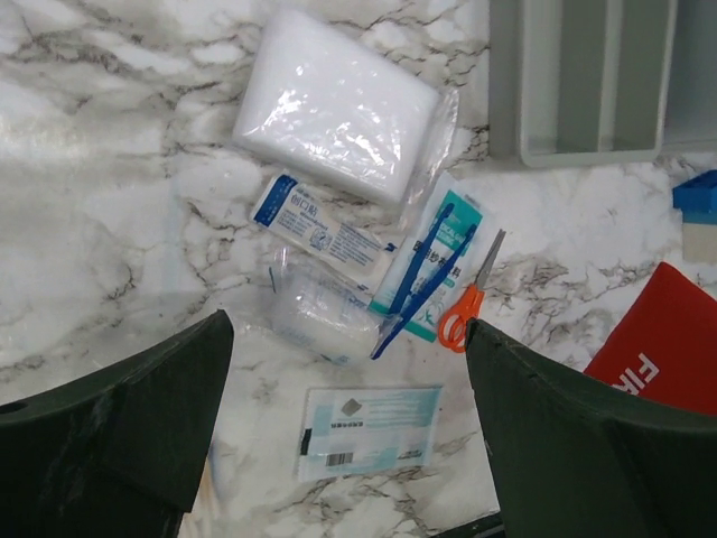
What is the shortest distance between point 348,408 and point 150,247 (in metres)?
0.15

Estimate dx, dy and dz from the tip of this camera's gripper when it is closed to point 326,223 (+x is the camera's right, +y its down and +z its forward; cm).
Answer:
(-1.3, -4.6, 8.9)

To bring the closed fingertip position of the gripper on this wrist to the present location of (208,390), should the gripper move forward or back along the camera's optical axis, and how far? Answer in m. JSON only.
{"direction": "back", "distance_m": 0.018}

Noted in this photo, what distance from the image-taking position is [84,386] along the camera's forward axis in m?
0.09

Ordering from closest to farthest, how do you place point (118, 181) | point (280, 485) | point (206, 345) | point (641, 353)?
point (206, 345)
point (118, 181)
point (641, 353)
point (280, 485)

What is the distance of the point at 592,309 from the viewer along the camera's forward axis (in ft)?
1.24

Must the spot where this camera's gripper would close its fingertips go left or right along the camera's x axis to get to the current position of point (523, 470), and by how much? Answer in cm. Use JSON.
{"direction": "right", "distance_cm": 4.2}

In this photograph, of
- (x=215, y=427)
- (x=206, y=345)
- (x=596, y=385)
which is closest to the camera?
(x=596, y=385)

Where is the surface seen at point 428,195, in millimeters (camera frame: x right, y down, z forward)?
(42, -49, 273)

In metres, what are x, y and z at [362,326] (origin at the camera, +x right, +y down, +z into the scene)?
(0.000, 0.029, 0.243)

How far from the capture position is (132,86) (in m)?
0.19

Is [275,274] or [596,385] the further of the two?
[275,274]

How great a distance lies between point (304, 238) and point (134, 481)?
0.520 feet

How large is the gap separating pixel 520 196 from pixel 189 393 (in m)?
0.27

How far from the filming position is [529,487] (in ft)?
0.30

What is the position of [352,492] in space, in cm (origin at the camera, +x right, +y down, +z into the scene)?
(-0.6, 14.7, 29.3)

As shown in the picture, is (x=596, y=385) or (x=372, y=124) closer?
(x=596, y=385)

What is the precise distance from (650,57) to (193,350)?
1.199 feet

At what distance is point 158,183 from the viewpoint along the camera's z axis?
8.07 inches

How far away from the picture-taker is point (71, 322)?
0.20 metres

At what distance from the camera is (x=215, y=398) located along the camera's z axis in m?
0.14

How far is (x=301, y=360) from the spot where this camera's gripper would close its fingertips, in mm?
116

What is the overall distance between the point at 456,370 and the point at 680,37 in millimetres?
293

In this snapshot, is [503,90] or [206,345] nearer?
[206,345]

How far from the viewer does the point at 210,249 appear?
221mm

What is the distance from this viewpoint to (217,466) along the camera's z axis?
24.5 cm

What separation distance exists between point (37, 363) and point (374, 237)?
6.92 inches
